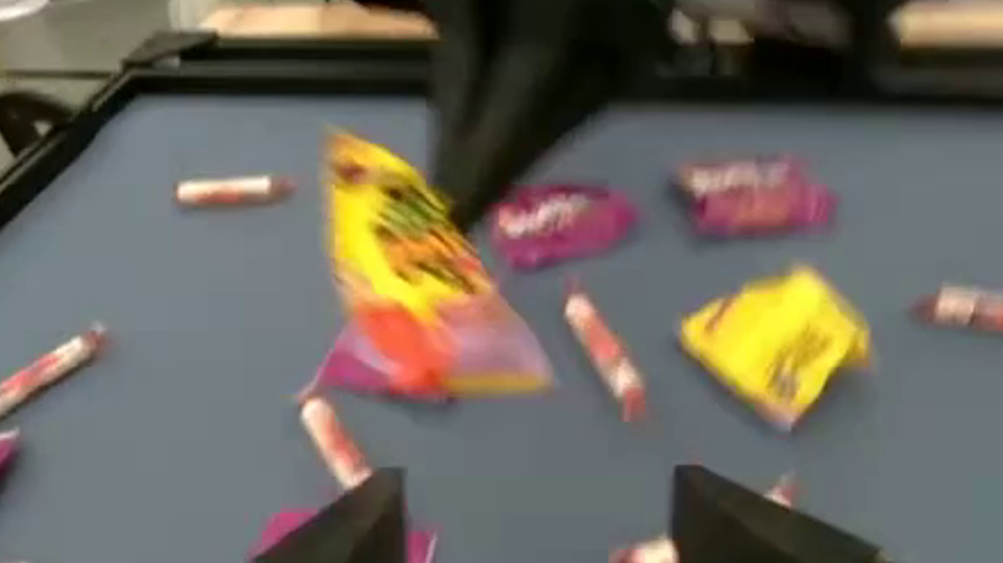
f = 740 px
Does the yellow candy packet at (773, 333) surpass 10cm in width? no
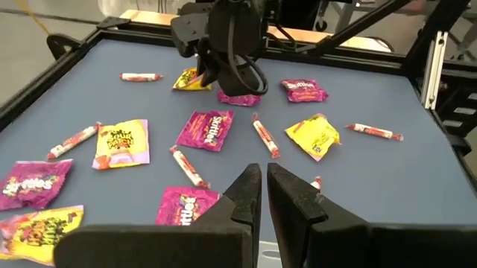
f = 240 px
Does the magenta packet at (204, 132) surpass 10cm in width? no
